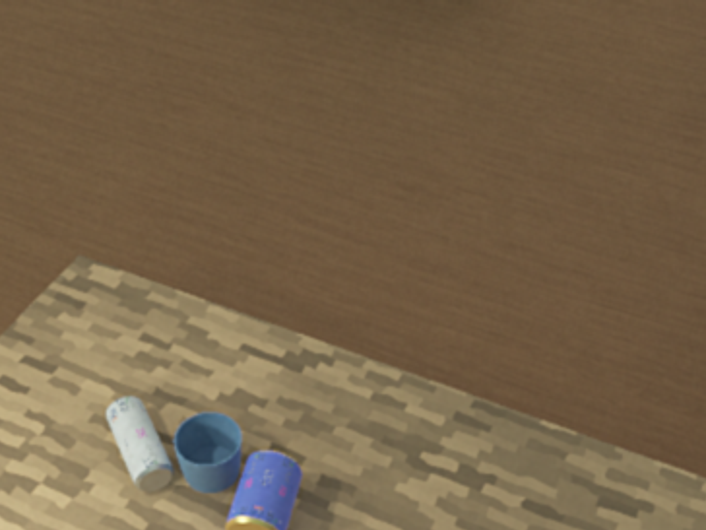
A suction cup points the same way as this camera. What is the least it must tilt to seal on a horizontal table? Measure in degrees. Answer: 48 deg
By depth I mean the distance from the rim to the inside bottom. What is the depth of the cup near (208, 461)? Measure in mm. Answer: 65 mm
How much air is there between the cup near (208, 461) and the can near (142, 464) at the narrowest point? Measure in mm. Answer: 10 mm
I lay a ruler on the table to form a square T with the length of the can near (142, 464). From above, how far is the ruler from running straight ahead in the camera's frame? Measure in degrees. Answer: 62 deg
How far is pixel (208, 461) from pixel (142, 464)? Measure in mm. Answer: 99 mm
